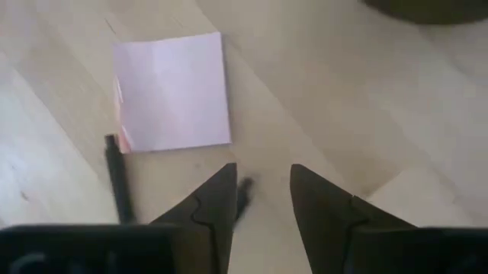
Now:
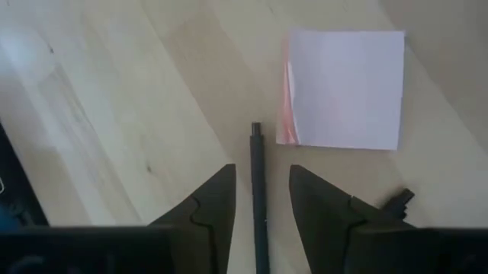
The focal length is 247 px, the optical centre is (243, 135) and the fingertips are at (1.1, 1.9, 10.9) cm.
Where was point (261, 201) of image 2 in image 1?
[127, 210]
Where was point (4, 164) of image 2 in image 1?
out of view
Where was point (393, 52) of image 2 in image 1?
[213, 52]
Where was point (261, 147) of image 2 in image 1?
[118, 158]
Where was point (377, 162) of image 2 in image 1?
[220, 157]
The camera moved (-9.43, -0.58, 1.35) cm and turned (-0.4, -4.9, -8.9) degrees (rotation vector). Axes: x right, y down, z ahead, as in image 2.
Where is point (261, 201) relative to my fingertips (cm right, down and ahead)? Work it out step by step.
In image 1: (127, 210)
Lens distortion: small
Corrected for the turn = (127, 210) rotated by (0.4, 4.9, 8.9) degrees = (142, 189)
Parallax in x = 142 - 261 = -119 px
Pixels from centre = 142 - 243 = -101 px
Depth = (focal length * move right - pixels from centre * move ahead) / parallax = (247 * (-9.43) - (-101) * 1.35) / (-119) = (-2329.21 - (-136.35)) / (-119) = -2192.86 / (-119) = 18.4 cm
Right of the camera = (x - centre x) * depth / focal length = (261 - 243) * 18.4 / 247 = 1.3 cm
Down from the camera = (y - centre y) * depth / focal length = (201 - 135) * 18.4 / 247 = 4.9 cm
Offset = (right, down, depth) - fingertips = (1.3, 4.9, 18.4) - (1.1, 1.9, 10.9) = (0.2, 3.0, 7.5) cm
Would the fingertips close on that exact spot? no
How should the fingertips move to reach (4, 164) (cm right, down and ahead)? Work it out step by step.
In image 1: out of view, so can't triangulate
Estimated depth ≈ 23.2 cm
Right of the camera ≈ -22.7 cm
Down from the camera ≈ 2.7 cm
Offset = (right, down, depth) - fingertips = (-22.7, 2.7, 23.2) - (1.1, 1.9, 10.9) = (-23.8, 0.8, 12.3) cm
Would the fingertips close on that exact spot? no
